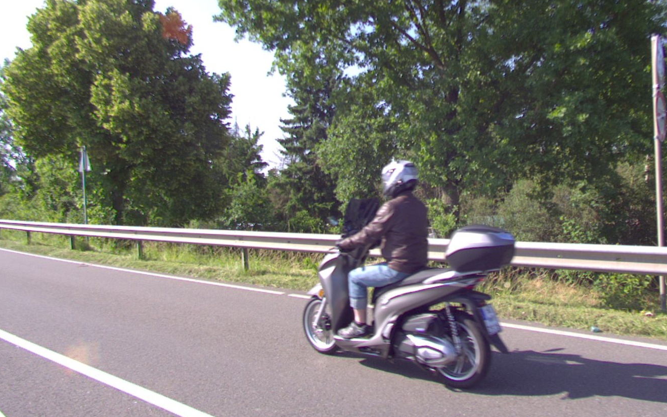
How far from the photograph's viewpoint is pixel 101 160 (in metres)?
18.7

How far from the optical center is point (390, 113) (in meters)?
12.0

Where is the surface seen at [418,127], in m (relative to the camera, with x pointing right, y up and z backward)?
(1.74, 1.60, -10.07)

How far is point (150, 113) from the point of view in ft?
54.6

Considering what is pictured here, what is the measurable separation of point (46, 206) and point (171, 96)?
11.0 meters

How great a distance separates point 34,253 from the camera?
15.6m

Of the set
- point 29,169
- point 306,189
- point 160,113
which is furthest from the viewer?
point 306,189

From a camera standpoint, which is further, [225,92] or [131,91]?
[225,92]

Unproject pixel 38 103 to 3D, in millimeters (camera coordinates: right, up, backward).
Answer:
(-10192, 3587, -18644)

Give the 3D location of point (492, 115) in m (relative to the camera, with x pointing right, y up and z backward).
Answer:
(3.43, 1.96, -10.51)

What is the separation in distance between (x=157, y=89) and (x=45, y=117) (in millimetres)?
4975

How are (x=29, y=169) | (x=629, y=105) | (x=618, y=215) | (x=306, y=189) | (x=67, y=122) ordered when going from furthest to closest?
(x=306, y=189), (x=29, y=169), (x=67, y=122), (x=618, y=215), (x=629, y=105)

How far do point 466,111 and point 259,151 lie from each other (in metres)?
35.9

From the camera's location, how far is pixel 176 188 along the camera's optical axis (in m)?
19.5

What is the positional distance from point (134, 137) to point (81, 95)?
5015 mm

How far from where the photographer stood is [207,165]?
20610 millimetres

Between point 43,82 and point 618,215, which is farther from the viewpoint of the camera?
point 43,82

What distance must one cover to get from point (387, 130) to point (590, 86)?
502 cm

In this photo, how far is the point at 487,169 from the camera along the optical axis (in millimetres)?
9293

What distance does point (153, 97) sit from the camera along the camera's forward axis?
1771 cm

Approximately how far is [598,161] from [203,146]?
14.4m

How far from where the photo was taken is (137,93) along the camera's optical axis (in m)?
17.4

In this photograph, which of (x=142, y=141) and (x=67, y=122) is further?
(x=67, y=122)
